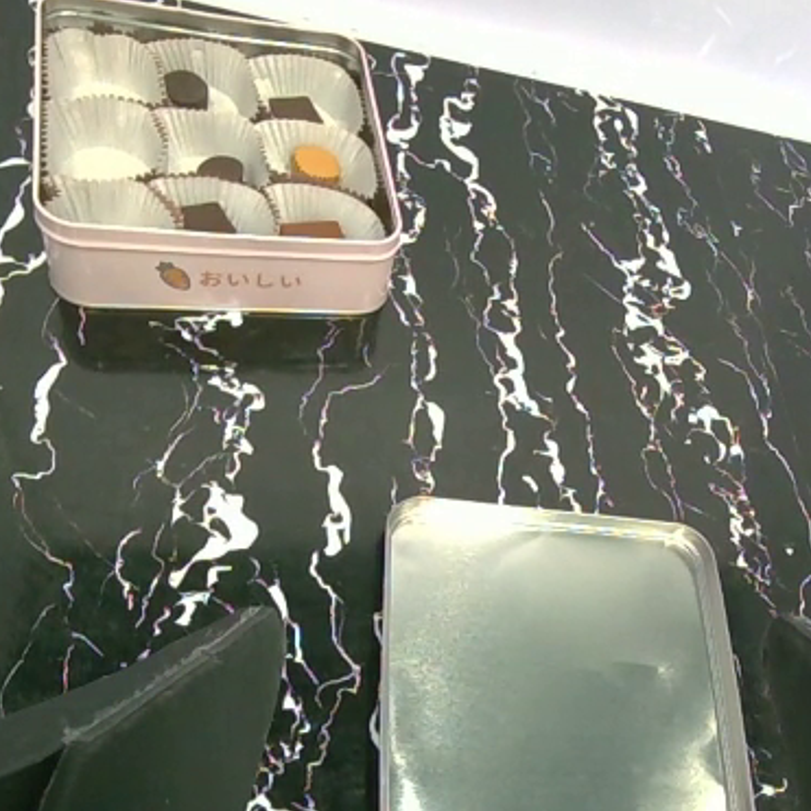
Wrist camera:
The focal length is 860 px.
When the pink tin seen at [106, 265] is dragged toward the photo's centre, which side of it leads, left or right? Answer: Right
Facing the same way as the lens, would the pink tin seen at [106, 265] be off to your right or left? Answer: Left
